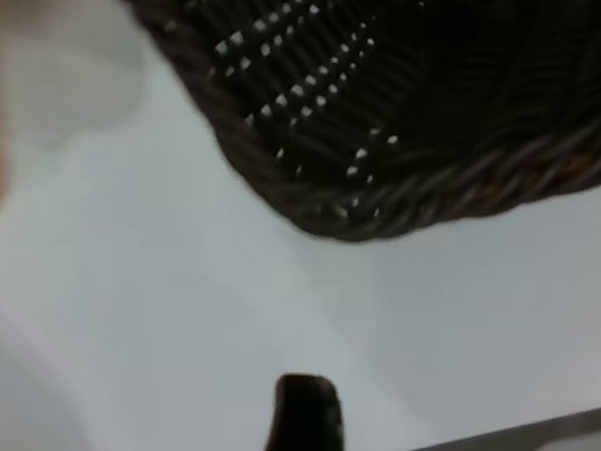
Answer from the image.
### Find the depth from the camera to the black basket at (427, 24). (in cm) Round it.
32 cm

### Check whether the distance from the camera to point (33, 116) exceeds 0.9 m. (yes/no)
no

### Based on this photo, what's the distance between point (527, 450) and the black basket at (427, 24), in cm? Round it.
18 cm

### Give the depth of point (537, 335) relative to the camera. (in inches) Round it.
15 in

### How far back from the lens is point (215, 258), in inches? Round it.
17 in

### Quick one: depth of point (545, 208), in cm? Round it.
34 cm

